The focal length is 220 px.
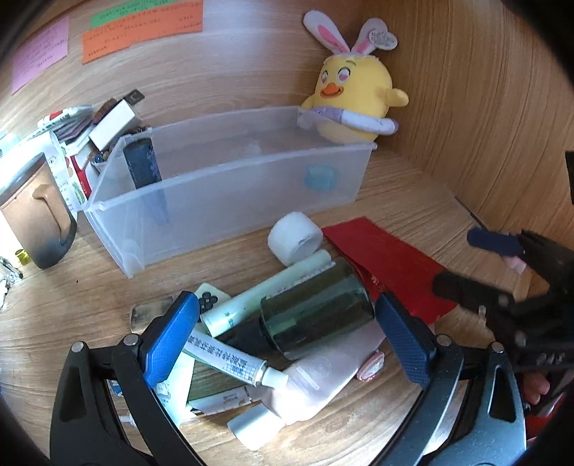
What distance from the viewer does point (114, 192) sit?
6.00 inches

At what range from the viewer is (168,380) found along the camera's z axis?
0.088 m

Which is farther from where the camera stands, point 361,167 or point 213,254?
point 361,167

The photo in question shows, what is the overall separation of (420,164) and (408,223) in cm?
18.3

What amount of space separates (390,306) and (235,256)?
13.1 cm

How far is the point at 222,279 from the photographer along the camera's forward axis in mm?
166

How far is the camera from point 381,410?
0.095m

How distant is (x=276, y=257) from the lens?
0.185 m

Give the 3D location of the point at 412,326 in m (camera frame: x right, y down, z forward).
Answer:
(0.051, 0.038, 0.073)

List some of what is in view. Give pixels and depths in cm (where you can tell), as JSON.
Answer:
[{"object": "dark lid", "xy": [21, 174]}, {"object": "dark green glass jar", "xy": [316, 315]}, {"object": "long clear plastic storage bin", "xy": [230, 201]}, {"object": "pale pink tube", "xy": [323, 373], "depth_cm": 10.5}, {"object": "pale green tube", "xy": [264, 291]}, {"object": "white printed tube", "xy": [222, 355], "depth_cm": 9.8}]

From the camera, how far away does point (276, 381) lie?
9.3 cm

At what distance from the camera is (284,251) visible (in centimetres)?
16.2

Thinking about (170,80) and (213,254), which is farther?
(170,80)

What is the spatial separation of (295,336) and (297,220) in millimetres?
88

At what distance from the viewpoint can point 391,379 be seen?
0.111 metres

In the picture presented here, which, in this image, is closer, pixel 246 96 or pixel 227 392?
pixel 227 392

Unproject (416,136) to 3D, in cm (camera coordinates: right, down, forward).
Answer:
(22.9, -17.0, 31.6)

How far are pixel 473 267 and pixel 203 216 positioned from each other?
0.280m
